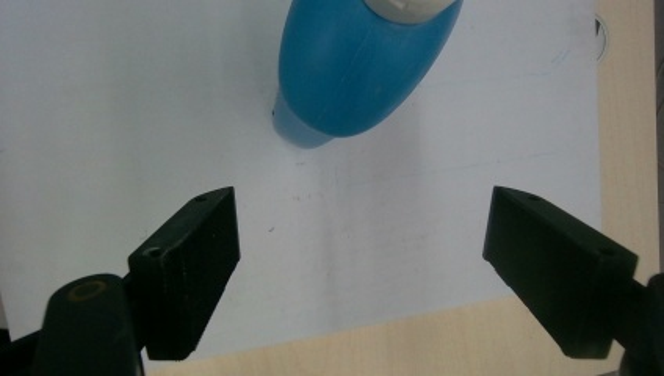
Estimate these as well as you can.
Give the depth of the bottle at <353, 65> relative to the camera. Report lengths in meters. Around 0.102 m.
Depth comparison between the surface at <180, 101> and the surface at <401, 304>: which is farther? the surface at <401, 304>
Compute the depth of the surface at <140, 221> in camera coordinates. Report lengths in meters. Maybe 0.251 m.
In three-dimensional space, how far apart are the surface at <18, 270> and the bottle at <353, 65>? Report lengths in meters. Roughly 0.284 m.
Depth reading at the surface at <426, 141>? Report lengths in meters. It's roughly 0.285 m from the lens.
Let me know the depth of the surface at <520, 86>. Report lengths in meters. Roughly 0.295 m.
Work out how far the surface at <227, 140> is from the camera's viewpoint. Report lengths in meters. 0.257 m.
